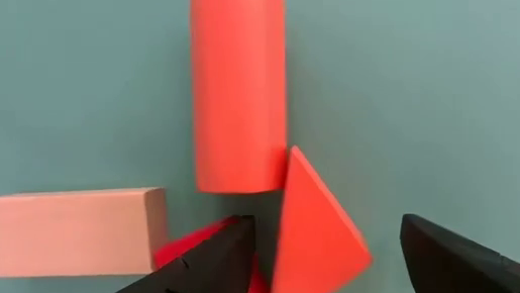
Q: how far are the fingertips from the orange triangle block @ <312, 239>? 1.2 cm.
